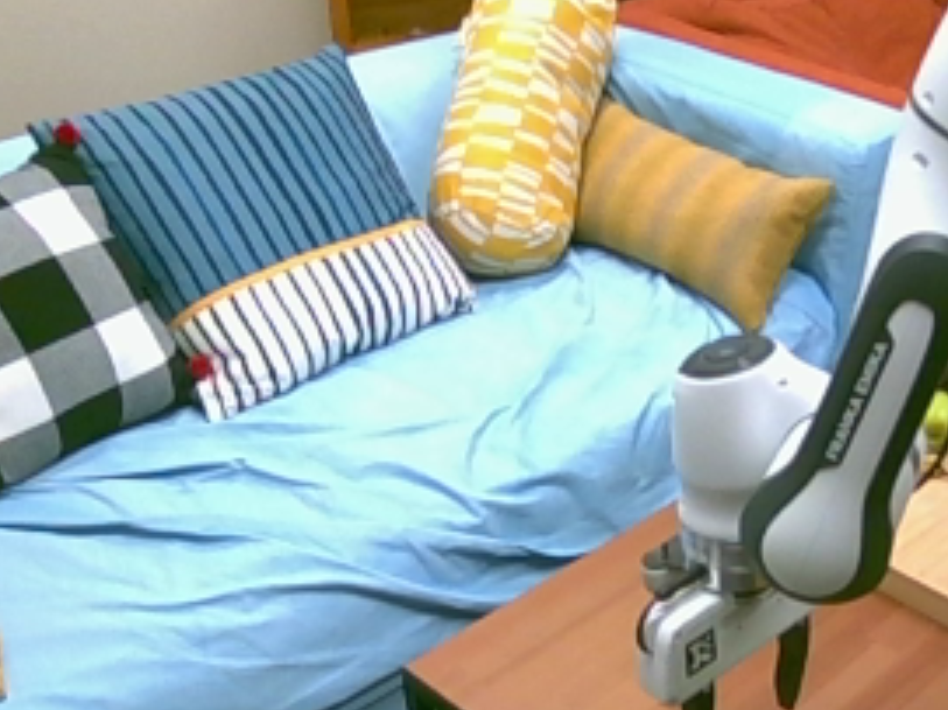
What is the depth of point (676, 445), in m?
0.972
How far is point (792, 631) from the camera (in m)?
1.111
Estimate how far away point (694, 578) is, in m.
1.007
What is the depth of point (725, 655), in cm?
104.5
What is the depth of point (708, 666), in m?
1.033
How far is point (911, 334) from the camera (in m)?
0.796
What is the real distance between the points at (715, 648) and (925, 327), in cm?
33.8
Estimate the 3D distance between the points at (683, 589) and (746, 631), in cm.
7.8
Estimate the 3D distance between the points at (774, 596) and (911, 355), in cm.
31.3
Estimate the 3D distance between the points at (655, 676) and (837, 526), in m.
0.228
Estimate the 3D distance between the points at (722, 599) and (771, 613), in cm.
6.6
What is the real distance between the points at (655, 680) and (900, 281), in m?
0.371
